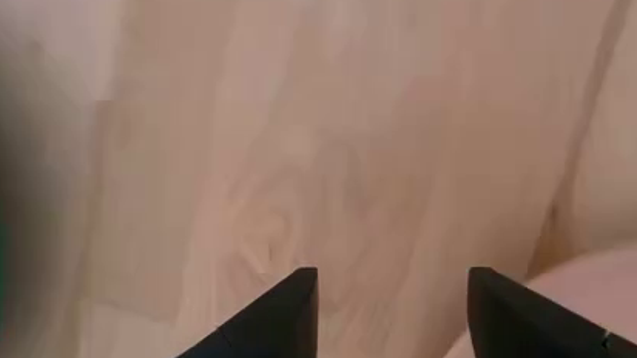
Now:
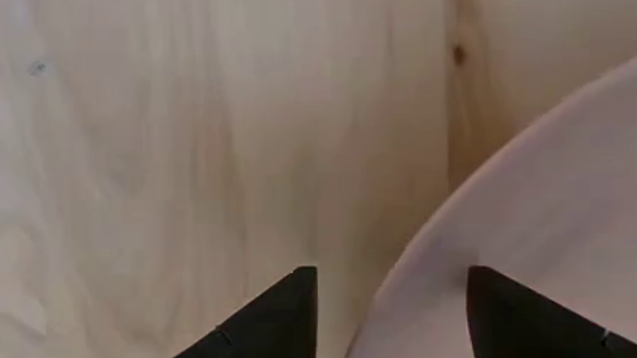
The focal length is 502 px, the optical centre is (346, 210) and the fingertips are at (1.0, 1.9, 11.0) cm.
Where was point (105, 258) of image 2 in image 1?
[322, 245]
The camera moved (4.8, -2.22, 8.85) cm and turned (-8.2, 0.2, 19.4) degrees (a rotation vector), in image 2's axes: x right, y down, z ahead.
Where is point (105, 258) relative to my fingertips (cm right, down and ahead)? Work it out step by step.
In image 1: (322, 245)
Lens distortion: small
Without the rotation = (322, 245) rotated by (8.2, -0.2, -19.4) degrees = (321, 181)
Parallax in x = 321 - 105 = 216 px
Pixels from centre = 321 - 346 = -25 px
Depth = (focal length · move right - pixels from centre · move ahead) / parallax = (502 · 4.8 - (-25) · 8.85) / 216 = (2409.6 - (-221.25)) / 216 = 2630.85 / 216 = 12.2 cm
Right of the camera = (x - centre x) · depth / focal length = (105 - 346) · 12.2 / 502 = -5.9 cm
Down from the camera = (y - centre y) · depth / focal length = (258 - 210) · 12.2 / 502 = 1.2 cm
Offset = (right, down, depth) - fingertips = (-5.9, 1.2, 12.2) - (1.0, 1.9, 11.0) = (-6.9, -0.7, 1.2) cm
Is that point where the fingertips would close? no
